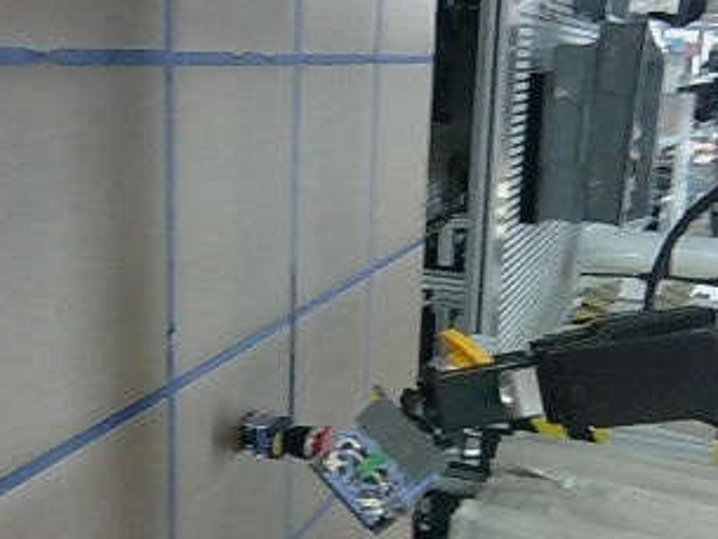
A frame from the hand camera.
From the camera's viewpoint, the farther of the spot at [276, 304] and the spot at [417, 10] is the spot at [417, 10].
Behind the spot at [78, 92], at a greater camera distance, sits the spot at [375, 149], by 42.7 centimeters.
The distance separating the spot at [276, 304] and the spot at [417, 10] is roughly 38.1 centimeters.
